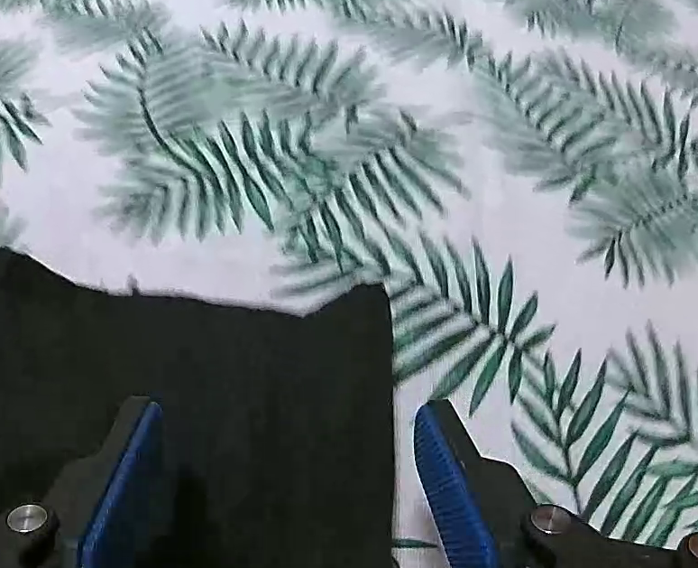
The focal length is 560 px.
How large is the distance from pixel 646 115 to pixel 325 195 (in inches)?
8.30

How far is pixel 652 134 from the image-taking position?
0.29 m

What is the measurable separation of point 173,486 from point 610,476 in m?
0.15

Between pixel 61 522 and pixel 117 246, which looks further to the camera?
pixel 117 246

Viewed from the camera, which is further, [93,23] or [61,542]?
[93,23]

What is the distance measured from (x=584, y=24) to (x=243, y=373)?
1.144ft

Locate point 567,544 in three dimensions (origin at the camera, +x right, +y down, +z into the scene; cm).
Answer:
(3.5, 4.1, 7.8)

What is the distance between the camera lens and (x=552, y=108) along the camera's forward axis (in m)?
0.29

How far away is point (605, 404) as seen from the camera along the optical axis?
0.630 ft

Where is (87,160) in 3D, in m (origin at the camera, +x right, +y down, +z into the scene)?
(-0.122, -0.058, 0.241)

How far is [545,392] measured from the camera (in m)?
0.19

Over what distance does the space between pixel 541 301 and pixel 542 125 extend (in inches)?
4.59

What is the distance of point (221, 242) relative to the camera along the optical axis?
0.714 feet

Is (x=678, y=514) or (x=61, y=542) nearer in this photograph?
(x=61, y=542)

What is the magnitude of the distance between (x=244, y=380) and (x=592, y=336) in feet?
0.44

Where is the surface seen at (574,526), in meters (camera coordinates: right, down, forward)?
(0.038, 0.040, 0.082)

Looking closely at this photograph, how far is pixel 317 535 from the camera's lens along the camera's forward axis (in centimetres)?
15.5

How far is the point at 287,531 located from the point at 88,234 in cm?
14.1

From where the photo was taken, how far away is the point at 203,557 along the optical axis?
0.15 m

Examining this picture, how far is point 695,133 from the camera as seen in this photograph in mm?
292

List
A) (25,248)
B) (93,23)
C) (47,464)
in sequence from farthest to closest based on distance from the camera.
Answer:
(93,23) > (25,248) > (47,464)

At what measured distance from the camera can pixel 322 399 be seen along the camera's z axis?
0.595 feet

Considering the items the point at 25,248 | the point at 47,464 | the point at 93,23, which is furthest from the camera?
the point at 93,23
